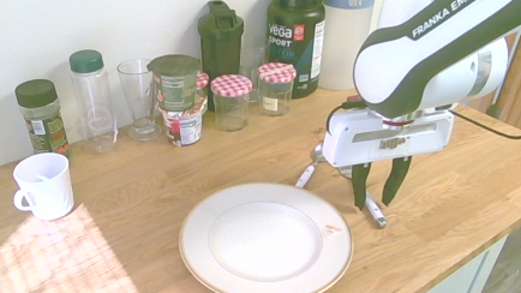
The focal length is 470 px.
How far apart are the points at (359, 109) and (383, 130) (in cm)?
5.0
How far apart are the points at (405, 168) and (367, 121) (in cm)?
12.7
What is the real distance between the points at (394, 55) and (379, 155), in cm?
23.9
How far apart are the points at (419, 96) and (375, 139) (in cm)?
19.0
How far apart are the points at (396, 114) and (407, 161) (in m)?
0.23
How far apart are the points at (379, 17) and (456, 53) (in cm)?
19.7
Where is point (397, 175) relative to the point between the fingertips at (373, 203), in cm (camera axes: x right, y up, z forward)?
2.7, 4.5, -3.5
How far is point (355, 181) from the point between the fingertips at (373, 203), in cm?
6.8
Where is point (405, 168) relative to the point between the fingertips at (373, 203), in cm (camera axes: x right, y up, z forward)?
3.7, 5.7, -3.9
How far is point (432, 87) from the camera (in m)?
0.49
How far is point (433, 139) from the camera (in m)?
0.71
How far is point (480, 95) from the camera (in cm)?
54.9
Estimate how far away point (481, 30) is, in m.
0.41
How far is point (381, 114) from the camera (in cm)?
53.5
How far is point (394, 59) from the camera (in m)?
0.48
